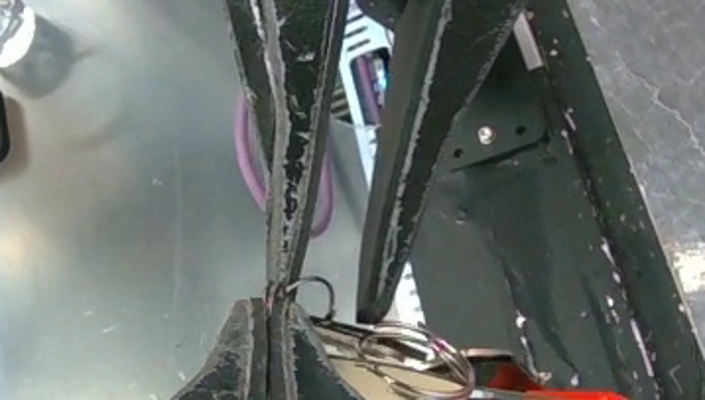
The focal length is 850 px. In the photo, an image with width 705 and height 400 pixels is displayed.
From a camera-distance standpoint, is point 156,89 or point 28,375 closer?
point 28,375

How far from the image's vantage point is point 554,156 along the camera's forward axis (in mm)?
524

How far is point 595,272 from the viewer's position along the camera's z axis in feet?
1.618

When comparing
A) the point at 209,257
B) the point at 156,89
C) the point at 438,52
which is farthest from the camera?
the point at 156,89

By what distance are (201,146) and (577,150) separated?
0.264 m

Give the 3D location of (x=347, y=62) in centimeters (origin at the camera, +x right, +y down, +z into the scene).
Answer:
(-0.5, -9.6, 59.8)

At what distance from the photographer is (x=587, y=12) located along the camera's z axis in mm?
548

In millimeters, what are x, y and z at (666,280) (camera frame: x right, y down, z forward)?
(174, 45, 487)

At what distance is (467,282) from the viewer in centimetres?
51.6

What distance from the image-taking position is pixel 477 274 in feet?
1.689

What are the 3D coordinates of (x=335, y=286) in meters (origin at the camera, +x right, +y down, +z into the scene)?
(-0.012, 0.056, 0.547)

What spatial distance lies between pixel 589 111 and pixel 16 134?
458 millimetres

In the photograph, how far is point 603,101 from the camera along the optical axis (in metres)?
0.532

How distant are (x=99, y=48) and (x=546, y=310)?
0.422 meters

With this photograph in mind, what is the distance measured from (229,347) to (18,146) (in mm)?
634

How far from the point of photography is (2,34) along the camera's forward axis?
2.307 feet

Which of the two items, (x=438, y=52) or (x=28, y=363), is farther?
(x=28, y=363)

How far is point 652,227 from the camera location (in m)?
0.499

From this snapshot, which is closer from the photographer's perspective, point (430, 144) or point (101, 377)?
point (430, 144)

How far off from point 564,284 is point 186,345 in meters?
0.252

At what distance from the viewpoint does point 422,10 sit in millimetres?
147

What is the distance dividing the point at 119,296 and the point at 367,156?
208 millimetres

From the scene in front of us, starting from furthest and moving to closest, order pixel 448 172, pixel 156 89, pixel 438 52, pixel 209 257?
1. pixel 156 89
2. pixel 209 257
3. pixel 448 172
4. pixel 438 52
